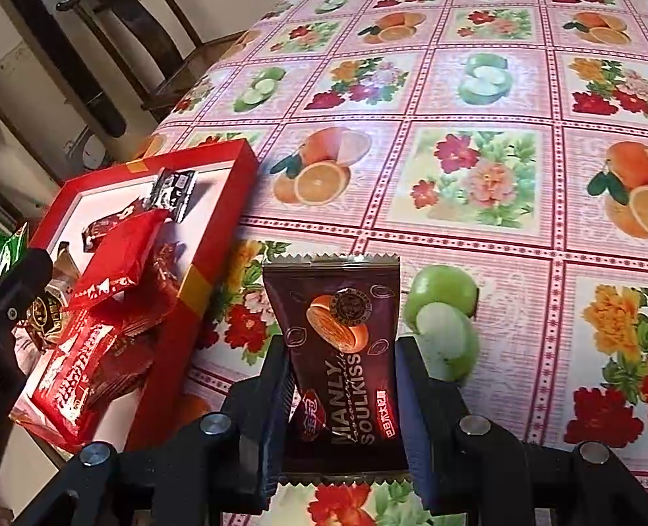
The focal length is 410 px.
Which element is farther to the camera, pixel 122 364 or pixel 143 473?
pixel 122 364

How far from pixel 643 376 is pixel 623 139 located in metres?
0.179

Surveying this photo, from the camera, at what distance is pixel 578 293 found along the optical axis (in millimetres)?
188

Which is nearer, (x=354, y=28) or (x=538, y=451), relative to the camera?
(x=538, y=451)

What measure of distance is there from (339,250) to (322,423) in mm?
159

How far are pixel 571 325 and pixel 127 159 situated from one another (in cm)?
218.7

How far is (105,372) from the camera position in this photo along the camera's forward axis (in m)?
0.202

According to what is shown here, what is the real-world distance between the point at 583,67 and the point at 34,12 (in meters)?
1.990

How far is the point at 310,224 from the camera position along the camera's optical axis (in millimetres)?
282

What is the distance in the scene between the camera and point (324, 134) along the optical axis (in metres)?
0.338

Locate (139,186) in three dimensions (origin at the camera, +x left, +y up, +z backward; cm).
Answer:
(18.8, 7.6, -37.6)

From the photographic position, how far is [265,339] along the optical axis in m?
0.239

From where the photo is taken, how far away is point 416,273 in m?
0.233

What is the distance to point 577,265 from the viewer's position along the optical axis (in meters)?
0.197

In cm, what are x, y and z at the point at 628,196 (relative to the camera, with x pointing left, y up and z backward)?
(-19.6, 4.1, -20.5)

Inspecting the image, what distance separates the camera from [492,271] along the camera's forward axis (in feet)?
0.705

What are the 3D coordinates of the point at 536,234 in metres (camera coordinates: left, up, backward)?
(-0.126, 0.016, -0.217)

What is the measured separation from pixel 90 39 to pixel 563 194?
79.97 inches

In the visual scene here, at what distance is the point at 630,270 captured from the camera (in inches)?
7.13

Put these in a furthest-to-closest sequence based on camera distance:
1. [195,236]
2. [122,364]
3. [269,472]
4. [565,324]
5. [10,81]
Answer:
1. [10,81]
2. [195,236]
3. [122,364]
4. [565,324]
5. [269,472]

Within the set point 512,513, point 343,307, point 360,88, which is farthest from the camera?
point 360,88

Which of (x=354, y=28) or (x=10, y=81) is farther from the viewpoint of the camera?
(x=10, y=81)

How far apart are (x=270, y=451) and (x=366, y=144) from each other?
27.2 cm
